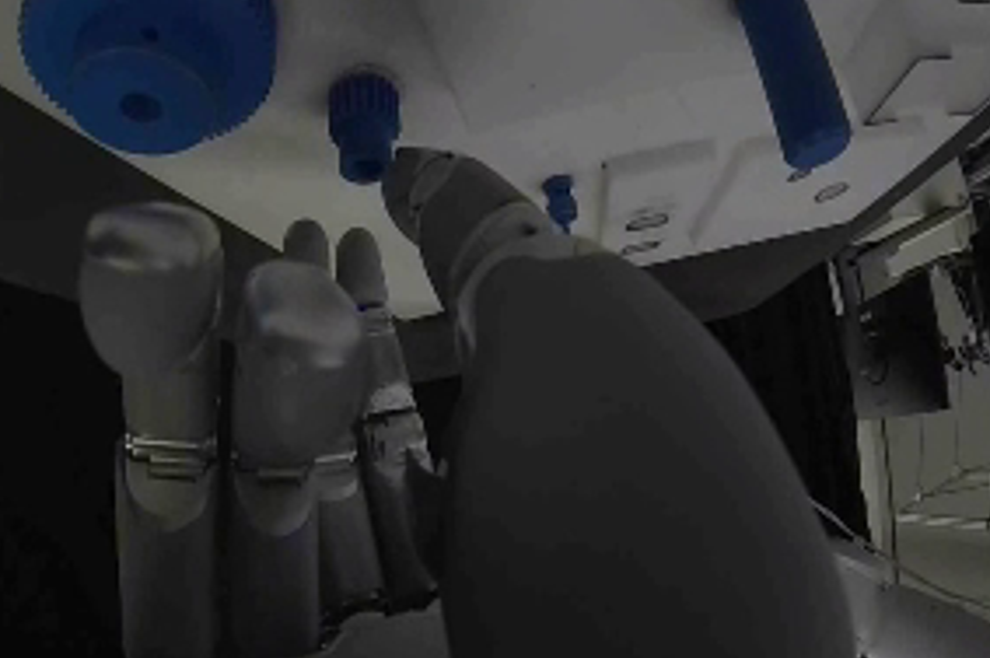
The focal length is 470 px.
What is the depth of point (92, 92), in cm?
7.6
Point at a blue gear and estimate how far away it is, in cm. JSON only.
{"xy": [145, 26], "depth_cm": 7.2}
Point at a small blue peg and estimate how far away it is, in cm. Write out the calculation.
Location: (365, 124)
Endpoints: (329, 130), (399, 124)
Size in the image = sqrt((399 - 329)**2 + (130 - 124)**2) = 70 px
True size ~ 2.0 cm
Depth = focal length * true size / size in the image = 470 * 2.0 / 70 = 13.4 cm
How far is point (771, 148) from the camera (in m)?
0.18
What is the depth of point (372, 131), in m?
0.12
